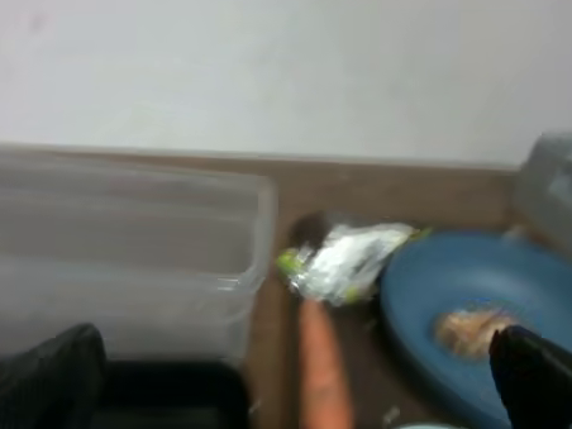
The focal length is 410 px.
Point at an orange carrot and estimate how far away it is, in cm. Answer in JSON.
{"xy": [325, 390], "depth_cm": 25.5}
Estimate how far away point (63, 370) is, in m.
0.08
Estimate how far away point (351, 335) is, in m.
0.33
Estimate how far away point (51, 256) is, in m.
0.37
